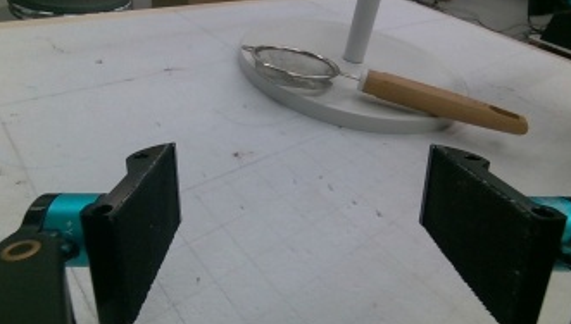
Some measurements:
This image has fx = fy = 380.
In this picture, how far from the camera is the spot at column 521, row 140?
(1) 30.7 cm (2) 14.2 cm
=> 1
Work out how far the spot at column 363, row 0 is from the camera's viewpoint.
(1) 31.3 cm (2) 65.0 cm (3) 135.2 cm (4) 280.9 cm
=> 1
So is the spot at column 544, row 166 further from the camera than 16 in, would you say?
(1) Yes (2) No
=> 2
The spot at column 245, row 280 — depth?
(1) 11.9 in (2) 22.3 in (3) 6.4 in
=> 3
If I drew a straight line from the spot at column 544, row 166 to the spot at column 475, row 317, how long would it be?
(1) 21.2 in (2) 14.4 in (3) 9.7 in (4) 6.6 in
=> 4
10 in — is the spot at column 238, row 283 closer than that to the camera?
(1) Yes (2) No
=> 1
